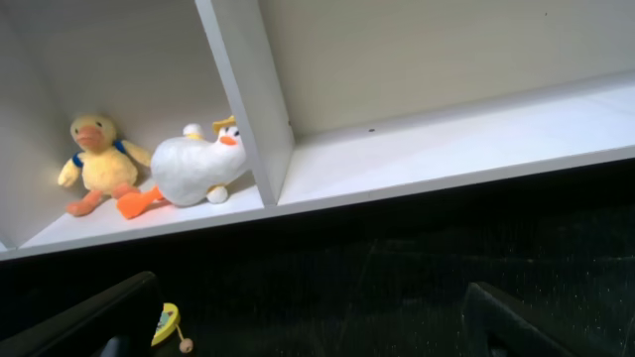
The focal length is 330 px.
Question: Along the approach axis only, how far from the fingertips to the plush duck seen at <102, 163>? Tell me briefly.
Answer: About 302 mm along the axis.

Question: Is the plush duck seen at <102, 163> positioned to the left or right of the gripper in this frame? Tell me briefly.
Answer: Confirmed: left.

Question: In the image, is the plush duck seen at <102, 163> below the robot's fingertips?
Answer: No.

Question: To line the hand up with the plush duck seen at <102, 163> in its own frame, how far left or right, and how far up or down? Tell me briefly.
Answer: The gripper should go 283 mm left and 104 mm down.

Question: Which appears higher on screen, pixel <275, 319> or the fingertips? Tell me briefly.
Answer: The fingertips are higher in the photo.

